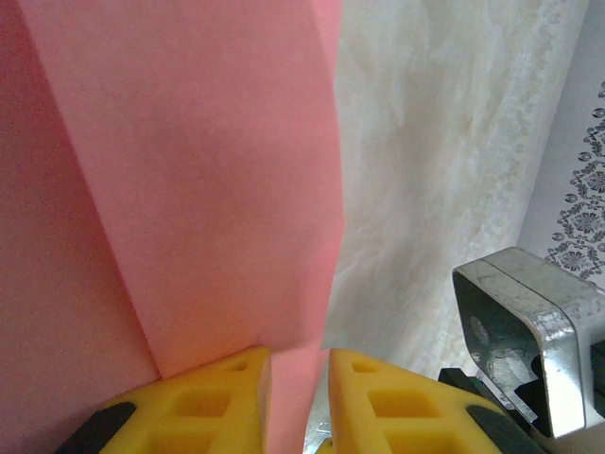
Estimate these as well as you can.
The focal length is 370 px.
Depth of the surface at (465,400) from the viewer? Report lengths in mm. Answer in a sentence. The camera is separated from the surface at (465,400) by 65 millimetres.
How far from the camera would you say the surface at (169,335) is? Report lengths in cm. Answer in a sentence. Looking through the camera, the surface at (169,335) is about 7.0 centimetres away.
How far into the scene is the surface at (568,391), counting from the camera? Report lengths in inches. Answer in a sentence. Seen from the camera, the surface at (568,391) lies at a depth of 3.7 inches.
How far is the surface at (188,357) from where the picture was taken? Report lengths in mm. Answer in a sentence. The camera is separated from the surface at (188,357) by 75 millimetres.
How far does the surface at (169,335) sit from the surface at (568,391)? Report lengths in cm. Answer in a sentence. Going straight from the surface at (568,391) to the surface at (169,335) covers 9.8 centimetres.
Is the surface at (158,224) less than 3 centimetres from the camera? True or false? False
